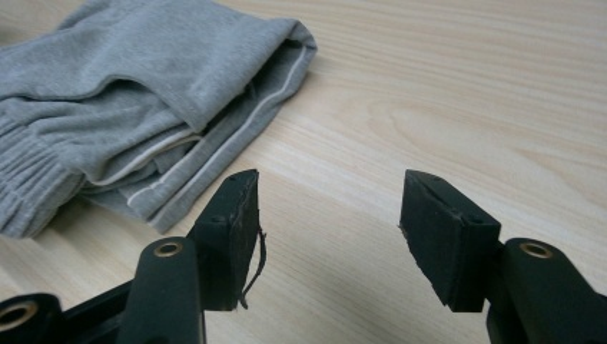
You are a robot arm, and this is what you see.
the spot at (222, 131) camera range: 18.4 centimeters
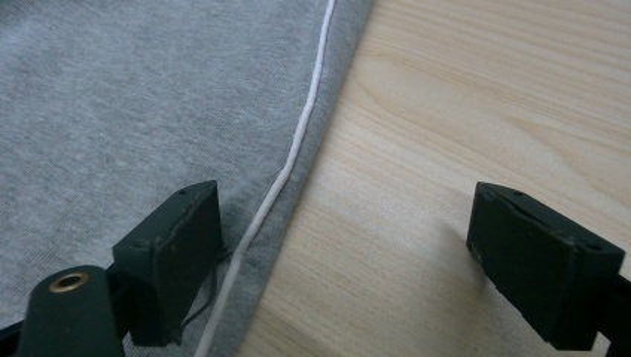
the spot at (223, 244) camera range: 9.8 centimeters
